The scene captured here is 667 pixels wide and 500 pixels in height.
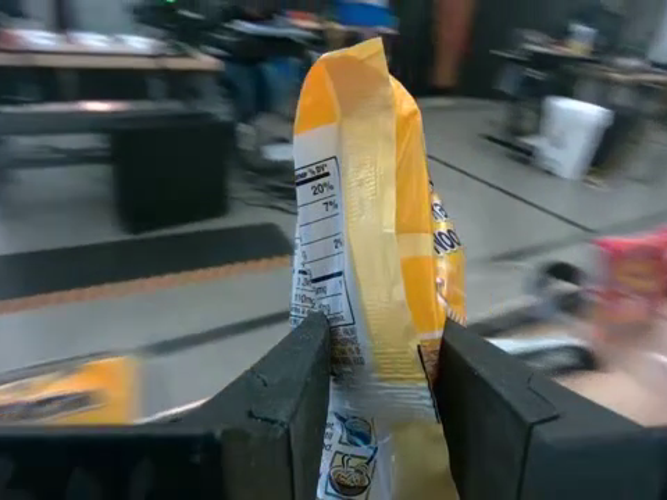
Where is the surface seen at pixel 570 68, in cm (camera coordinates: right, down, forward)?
(200.9, -153.9, 378.4)

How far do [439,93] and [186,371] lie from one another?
4.755 meters

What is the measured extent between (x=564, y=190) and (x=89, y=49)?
3323 millimetres

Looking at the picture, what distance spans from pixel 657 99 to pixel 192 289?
163.48 inches

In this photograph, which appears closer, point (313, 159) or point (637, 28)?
point (313, 159)

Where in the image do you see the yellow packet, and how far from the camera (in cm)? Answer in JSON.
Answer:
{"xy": [374, 368], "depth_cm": 9.3}

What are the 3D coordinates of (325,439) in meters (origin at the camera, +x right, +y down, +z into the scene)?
(-0.002, 0.043, 0.101)

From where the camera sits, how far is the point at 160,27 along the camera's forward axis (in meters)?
2.735

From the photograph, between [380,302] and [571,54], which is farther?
[571,54]

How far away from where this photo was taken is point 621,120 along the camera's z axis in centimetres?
359.2

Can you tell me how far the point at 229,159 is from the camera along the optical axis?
2.507 meters

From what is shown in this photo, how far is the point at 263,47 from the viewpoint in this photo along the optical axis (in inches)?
121.79

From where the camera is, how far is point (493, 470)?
67 millimetres

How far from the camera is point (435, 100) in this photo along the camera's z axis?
5400mm

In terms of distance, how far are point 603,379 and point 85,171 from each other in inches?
134.09

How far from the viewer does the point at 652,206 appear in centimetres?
330.7

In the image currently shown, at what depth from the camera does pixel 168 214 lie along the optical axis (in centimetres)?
243.0
